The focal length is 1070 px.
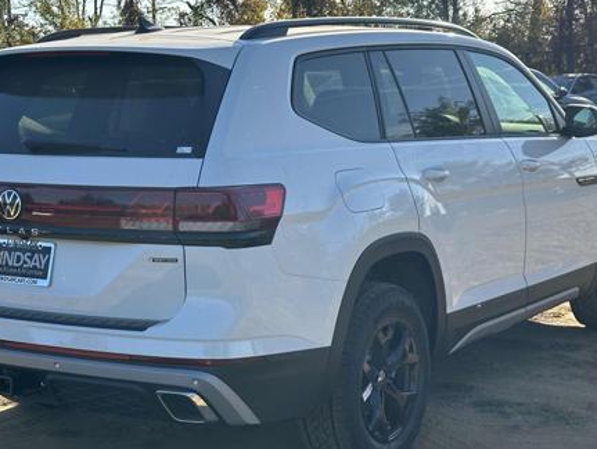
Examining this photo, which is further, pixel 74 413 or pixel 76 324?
pixel 74 413

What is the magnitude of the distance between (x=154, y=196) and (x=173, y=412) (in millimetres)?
760

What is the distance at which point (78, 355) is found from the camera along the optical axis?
377 centimetres

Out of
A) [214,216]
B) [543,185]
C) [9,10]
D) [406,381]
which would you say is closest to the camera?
[214,216]

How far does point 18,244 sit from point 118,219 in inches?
18.8

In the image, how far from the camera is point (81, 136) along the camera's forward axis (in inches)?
156

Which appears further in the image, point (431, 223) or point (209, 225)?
point (431, 223)

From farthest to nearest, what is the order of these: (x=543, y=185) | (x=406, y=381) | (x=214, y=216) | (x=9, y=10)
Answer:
(x=9, y=10) > (x=543, y=185) > (x=406, y=381) > (x=214, y=216)

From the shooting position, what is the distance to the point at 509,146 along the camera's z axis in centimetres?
543

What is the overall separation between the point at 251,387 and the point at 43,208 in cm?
99

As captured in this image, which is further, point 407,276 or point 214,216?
point 407,276

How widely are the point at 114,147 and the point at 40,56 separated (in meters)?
0.69

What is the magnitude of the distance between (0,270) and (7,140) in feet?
1.73

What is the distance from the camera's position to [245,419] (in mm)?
3788

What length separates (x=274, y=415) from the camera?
152 inches

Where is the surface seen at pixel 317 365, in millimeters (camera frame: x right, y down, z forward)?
(71, 517, 3938)

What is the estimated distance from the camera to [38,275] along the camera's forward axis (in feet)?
12.8

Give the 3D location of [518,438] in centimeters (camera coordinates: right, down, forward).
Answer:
(100, 97, 491)

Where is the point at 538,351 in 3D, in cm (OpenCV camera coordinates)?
(143, 76, 645)

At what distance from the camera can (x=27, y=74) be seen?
14.2ft

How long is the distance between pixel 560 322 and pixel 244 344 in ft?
13.2

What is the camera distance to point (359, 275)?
13.5 feet

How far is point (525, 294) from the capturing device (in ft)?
18.1
